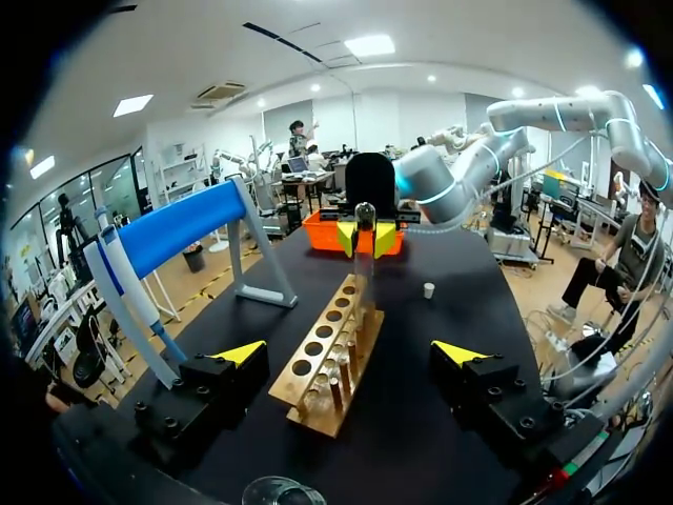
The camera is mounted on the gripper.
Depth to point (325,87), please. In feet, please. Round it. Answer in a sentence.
The depth is 12 ft.
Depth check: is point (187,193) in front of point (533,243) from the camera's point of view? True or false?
False.
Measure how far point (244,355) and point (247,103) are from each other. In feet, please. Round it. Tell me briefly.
~18 ft
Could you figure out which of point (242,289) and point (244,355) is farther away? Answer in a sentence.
Point (242,289) is the farther one.
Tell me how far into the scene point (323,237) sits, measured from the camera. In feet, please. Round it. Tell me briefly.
About 2 ft from the camera.
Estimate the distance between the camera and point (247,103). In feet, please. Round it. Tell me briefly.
12 ft.
